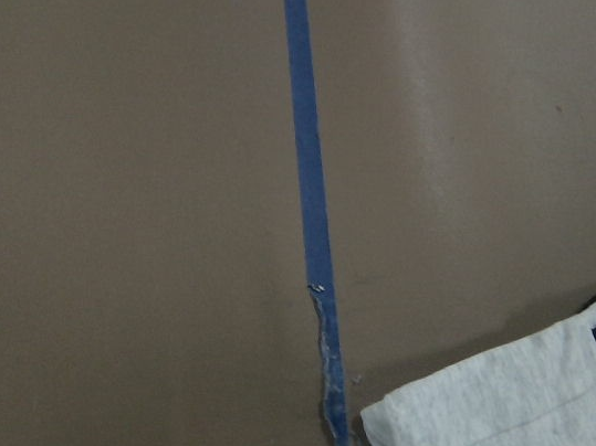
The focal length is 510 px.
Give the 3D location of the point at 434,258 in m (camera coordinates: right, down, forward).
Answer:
(0.055, 0.014, 0.205)

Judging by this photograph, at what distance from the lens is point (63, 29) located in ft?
0.715

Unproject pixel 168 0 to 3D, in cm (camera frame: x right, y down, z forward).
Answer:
(-5.7, -9.8, 23.0)

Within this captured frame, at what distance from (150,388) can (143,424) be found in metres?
0.012

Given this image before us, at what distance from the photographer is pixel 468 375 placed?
0.607ft

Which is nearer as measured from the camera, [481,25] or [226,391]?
[226,391]

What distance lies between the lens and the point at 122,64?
21.6cm

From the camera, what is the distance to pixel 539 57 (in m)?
0.248

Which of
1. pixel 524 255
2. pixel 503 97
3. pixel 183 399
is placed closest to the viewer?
pixel 183 399

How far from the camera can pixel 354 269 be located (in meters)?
0.199

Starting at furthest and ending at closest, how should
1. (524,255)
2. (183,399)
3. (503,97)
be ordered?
1. (503,97)
2. (524,255)
3. (183,399)

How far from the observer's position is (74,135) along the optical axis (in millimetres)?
203

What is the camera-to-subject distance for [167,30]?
225mm

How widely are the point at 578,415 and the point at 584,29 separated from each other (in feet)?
0.622

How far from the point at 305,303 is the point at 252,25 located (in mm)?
127

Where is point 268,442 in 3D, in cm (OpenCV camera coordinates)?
(-1.0, 7.5, 17.4)

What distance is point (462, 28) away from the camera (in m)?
0.248

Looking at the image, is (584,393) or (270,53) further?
(270,53)

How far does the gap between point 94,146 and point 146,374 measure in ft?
0.295

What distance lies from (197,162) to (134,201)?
0.028 metres

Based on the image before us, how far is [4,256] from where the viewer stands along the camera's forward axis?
18.4cm

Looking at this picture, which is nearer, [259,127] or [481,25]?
[259,127]

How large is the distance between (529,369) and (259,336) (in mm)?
102
